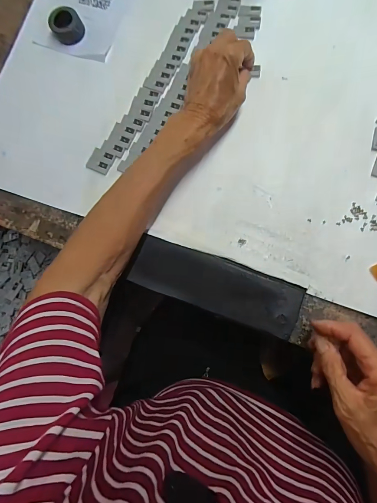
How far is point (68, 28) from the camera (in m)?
0.349
